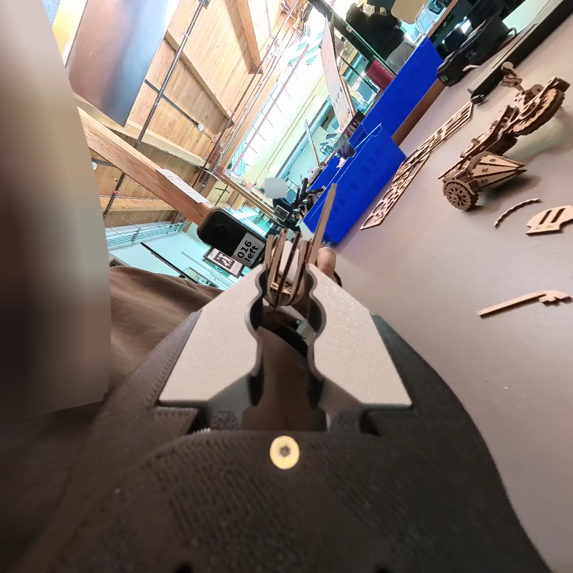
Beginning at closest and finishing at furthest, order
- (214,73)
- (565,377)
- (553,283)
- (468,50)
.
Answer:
(565,377)
(553,283)
(468,50)
(214,73)

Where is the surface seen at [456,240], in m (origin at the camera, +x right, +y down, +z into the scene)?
(0.177, -0.048, 0.250)

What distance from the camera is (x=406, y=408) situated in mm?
62

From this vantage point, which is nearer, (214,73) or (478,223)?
(478,223)

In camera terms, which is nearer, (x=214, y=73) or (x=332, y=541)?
(x=332, y=541)

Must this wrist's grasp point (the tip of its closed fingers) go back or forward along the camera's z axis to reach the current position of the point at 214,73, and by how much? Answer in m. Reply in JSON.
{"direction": "forward", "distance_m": 4.119}

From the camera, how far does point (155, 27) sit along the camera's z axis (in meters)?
1.89

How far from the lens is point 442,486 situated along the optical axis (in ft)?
0.15

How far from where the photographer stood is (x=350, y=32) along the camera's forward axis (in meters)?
1.31

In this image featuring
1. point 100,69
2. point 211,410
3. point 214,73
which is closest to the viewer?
point 211,410

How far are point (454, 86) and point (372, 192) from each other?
13.39 inches

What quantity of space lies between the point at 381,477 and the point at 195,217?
85.92 inches

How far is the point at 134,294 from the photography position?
1.021 feet

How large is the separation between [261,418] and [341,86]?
1.36 meters

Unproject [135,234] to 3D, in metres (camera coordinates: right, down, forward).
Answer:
(-2.690, -0.925, 4.269)

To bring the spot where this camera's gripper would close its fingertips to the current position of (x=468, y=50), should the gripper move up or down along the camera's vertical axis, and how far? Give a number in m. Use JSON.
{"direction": "up", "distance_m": 0.519}

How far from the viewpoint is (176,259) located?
4965mm

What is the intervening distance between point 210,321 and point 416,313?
21.5 cm

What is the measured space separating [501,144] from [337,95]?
1.23 meters

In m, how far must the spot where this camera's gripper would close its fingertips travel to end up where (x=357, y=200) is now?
0.54

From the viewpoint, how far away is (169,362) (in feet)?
0.24

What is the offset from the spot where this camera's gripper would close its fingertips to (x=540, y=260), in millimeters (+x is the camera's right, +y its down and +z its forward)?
(174, -3, 12)

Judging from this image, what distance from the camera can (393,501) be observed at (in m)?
0.04

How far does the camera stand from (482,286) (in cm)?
19.1

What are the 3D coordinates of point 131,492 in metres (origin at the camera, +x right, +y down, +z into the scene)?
(-0.029, 0.038, 0.044)

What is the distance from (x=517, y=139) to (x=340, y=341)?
0.32m
